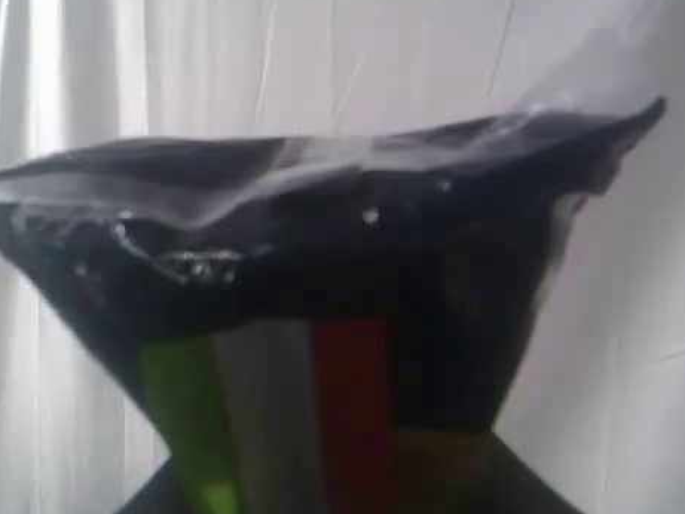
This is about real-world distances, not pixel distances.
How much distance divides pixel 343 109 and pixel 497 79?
107mm

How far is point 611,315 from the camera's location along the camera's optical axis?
46.5 centimetres

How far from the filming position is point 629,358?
0.462 metres

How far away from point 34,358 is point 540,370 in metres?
0.519

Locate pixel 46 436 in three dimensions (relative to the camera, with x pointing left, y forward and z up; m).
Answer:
(0.308, 0.760, -0.186)

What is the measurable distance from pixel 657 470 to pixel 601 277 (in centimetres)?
12.4

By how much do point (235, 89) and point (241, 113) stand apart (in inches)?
0.72

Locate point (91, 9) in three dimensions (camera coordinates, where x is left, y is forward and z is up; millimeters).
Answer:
(209, 609, 206)

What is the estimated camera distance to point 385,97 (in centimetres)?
49.2

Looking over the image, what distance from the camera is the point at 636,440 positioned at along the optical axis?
0.466 meters

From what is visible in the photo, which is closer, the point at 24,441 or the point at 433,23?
the point at 433,23

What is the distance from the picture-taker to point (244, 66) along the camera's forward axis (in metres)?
0.543

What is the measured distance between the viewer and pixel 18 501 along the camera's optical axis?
2.638 feet

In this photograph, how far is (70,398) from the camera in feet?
2.402

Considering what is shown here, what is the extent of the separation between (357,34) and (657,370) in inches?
11.32

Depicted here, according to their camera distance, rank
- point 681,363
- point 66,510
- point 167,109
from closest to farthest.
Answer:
point 681,363 < point 167,109 < point 66,510

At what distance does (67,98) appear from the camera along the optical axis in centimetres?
63.0

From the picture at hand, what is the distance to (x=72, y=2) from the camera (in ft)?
2.030

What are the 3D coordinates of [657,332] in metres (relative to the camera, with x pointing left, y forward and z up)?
(-0.191, 0.453, -0.046)

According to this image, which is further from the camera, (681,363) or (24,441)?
(24,441)

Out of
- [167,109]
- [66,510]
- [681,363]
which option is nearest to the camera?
[681,363]

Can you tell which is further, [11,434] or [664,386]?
[11,434]

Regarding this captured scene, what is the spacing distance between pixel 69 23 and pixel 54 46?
3.0 centimetres
